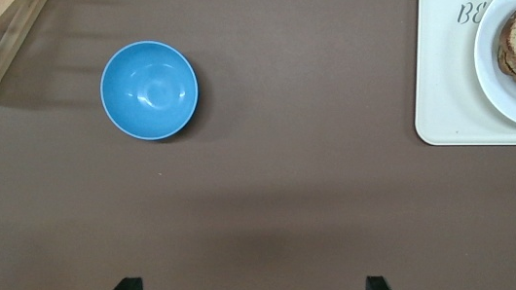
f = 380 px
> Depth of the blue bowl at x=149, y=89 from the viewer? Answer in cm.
55.6 centimeters
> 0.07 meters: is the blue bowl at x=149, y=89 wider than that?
yes
